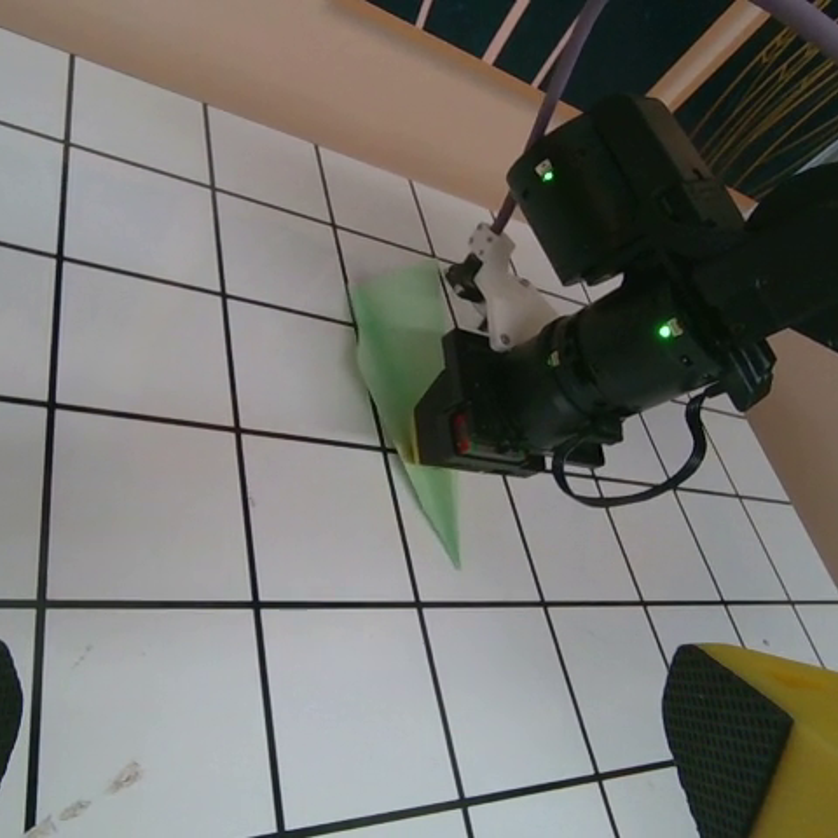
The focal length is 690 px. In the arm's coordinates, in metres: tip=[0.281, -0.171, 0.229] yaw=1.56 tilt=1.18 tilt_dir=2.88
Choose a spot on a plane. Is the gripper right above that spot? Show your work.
Plane: pixel (404, 350)
Spot straight below the gripper: below the image
Offset right in the image ≈ 0.178 m
Offset up in the image ≈ 0.313 m
Image right, in the arm's axes = (cos(yaw), sin(yaw)) = (cos(1.56), sin(1.56)) = (0.011, 1.000)
Image up, in the arm's axes = (-sin(yaw), cos(yaw)) = (-1.000, 0.011)
Move = offset right × image right + offset up × image up = 0.178 × (0.011, 1.000) + 0.313 × (-1.000, 0.011) = (-0.311, 0.181) m
New position = tip + move = (0.281, -0.171) + (-0.311, 0.181) = (-0.030, 0.010) m
Length of the move = √((-0.311)² + 0.181²) = 0.360 m
Lined up (within 0.02 m)? 0.360 ≥ 0.02, so no
